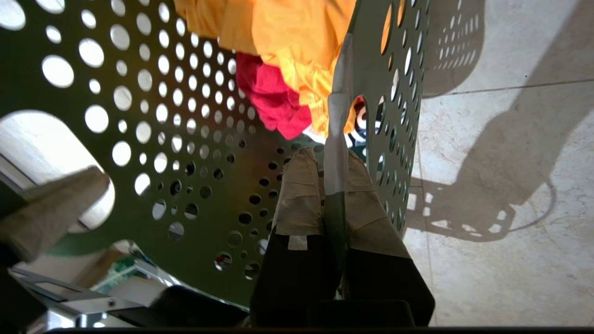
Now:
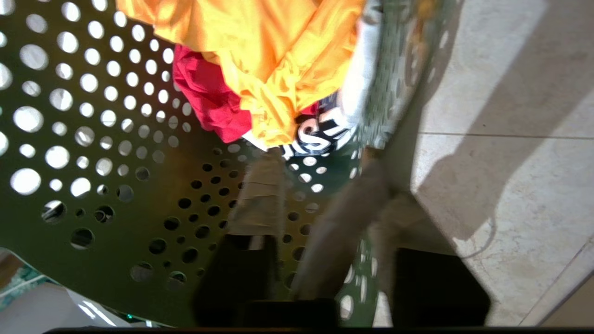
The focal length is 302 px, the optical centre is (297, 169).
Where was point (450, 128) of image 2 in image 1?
[491, 84]
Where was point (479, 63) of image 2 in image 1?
[512, 14]
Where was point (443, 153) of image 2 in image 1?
[487, 111]
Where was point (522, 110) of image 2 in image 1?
[565, 54]
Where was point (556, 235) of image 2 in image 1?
out of view
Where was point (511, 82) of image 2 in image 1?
[548, 28]
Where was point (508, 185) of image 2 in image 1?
[562, 138]
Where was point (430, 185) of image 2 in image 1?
[478, 147]
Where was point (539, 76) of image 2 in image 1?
[578, 16]
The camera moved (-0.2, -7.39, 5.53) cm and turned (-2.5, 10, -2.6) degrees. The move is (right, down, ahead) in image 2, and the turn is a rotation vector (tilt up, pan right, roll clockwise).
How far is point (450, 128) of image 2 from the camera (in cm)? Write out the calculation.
In image 1: (491, 84)
Lens distortion: small
Without the rotation = (491, 84) rotated by (2.5, -10, 2.6) degrees = (429, 85)
Shift in y = 85 − 128 = -43 px
Pixels from centre = 85 − 169 = -84 px
Depth = (focal length × move down − pixels from centre × move ahead) / shift = (302 × (-7.39) − (-84) × 5.53) / (-43) = (-2231.78 − (-464.52)) / (-43) = -1767.26 / (-43) = 41.1 cm
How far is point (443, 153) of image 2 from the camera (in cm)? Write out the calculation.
In image 1: (487, 111)
Lens distortion: small
Without the rotation = (487, 111) rotated by (2.5, -10, 2.6) degrees = (424, 110)
Shift in y = 110 − 153 = -43 px
Pixels from centre = 110 − 169 = -59 px
Depth = (focal length × move down − pixels from centre × move ahead) / shift = (302 × (-7.39) − (-59) × 5.53) / (-43) = (-2231.78 − (-326.27)) / (-43) = -1905.51 / (-43) = 44.3 cm
